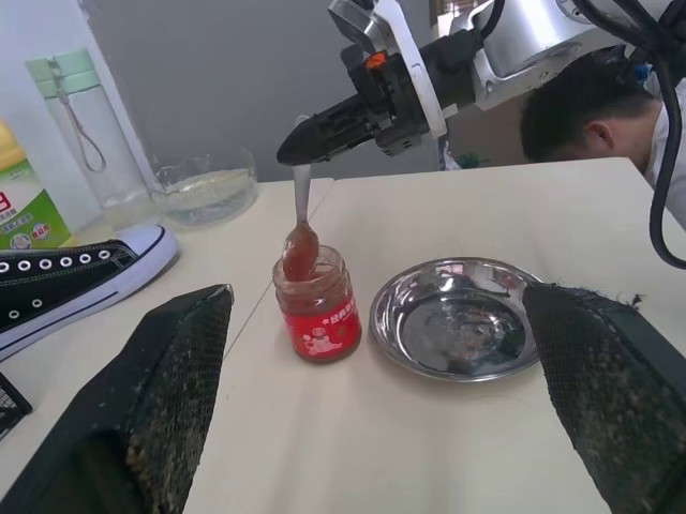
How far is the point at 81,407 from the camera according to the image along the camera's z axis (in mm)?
59

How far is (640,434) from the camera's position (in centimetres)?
6.2

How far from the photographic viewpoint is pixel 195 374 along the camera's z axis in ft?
0.25

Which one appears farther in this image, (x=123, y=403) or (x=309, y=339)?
(x=309, y=339)

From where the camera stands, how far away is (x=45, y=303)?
16.78 inches

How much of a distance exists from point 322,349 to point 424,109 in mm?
187

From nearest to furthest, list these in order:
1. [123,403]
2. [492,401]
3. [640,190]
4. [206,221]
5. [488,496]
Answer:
[123,403], [488,496], [492,401], [640,190], [206,221]

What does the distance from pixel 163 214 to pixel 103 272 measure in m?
0.18

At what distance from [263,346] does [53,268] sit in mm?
249

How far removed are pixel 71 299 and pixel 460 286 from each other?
390 mm

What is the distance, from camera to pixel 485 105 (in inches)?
10.36

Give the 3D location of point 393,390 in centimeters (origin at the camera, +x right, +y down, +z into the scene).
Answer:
(3.8, 9.1, 30.2)

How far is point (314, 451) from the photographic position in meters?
0.27

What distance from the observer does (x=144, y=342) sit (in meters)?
0.07

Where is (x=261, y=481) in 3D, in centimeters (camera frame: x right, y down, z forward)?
(-4.9, 13.7, 26.3)

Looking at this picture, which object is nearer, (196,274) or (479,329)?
(479,329)

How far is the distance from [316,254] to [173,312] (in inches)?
9.08

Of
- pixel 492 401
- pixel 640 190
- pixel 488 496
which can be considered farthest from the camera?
pixel 640 190

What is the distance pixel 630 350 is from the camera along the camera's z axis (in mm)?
64

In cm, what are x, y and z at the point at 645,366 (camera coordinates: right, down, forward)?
(4.5, 1.5, 6.1)

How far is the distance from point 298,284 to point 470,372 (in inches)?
5.27

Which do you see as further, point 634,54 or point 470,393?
point 470,393

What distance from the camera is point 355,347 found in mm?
339
